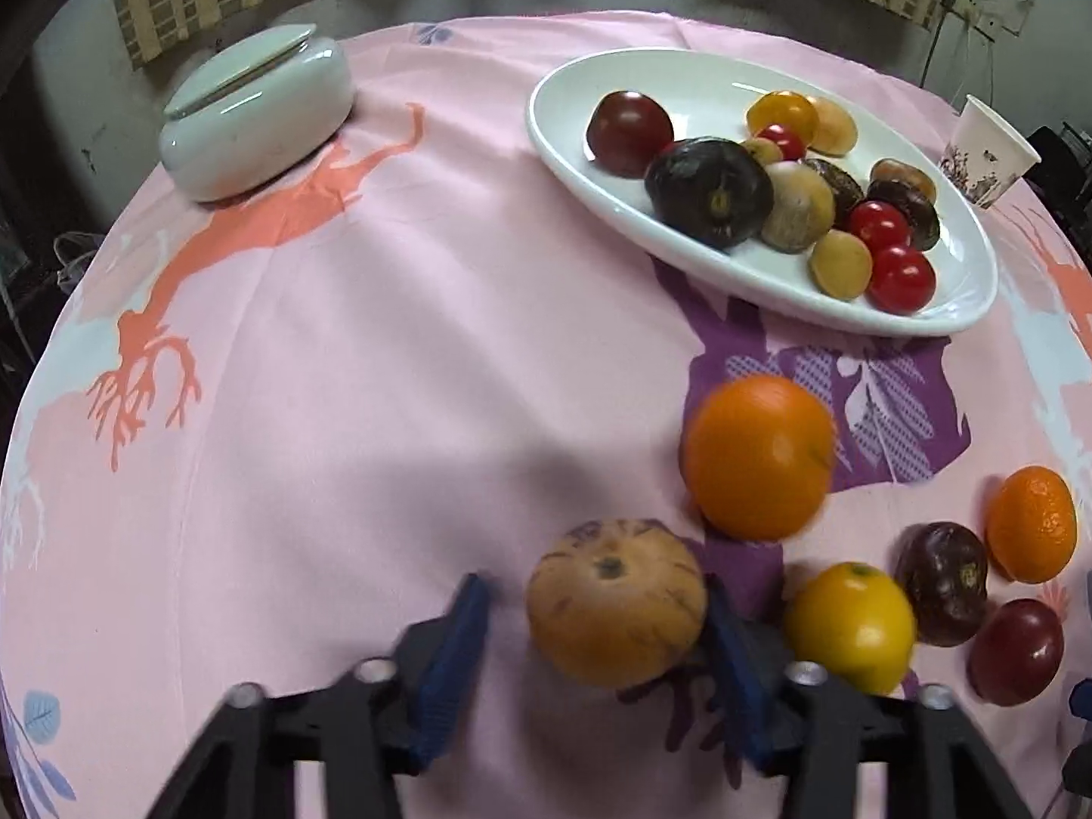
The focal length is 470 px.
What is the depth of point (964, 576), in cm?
10.8
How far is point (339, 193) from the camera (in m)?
0.177
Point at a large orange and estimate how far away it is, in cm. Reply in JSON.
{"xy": [760, 457], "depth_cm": 10.4}
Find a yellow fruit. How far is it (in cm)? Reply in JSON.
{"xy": [851, 627], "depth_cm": 9.2}
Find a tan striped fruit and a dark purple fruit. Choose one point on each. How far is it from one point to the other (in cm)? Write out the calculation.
Tan striped fruit: at (617, 601), depth ~ 9.1 cm
Dark purple fruit: at (941, 582), depth ~ 10.7 cm
Offset in the image plane ~ 10.0 cm
Depth offset = 10.7 - 9.1 = 1.6 cm
Total distance = sqrt(offset in the image plane**2 + depth offset**2) = sqrt(10.0**2 + 1.6**2) = 10.1 cm
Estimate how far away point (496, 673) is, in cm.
11.3
